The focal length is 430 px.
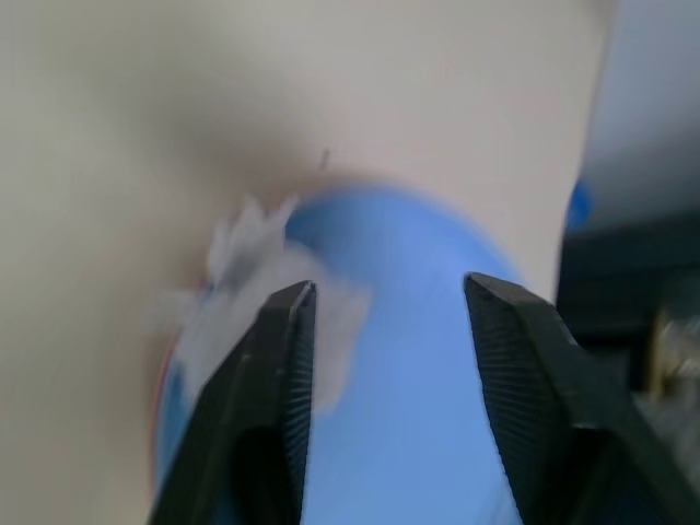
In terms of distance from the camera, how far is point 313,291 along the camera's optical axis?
9.8cm

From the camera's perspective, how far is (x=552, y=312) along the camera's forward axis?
0.07 meters

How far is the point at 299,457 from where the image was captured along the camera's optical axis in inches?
2.70

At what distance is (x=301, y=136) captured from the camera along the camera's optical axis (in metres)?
0.20

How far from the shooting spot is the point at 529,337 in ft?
0.22

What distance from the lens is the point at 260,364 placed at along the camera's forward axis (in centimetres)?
6.5

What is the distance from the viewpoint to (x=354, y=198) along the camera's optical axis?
20.0 centimetres

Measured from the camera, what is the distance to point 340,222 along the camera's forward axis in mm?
192

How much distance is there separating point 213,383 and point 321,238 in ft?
0.40

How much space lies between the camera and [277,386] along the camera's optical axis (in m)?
0.06

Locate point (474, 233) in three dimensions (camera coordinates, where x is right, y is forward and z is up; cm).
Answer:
(7.3, 24.1, 1.6)

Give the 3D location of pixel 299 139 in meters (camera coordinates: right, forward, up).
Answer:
(-0.021, 0.201, 0.057)

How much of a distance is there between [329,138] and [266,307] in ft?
0.49

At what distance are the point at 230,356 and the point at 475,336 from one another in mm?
55

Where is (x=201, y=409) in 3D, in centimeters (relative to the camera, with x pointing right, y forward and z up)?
(-2.0, 6.2, -2.1)
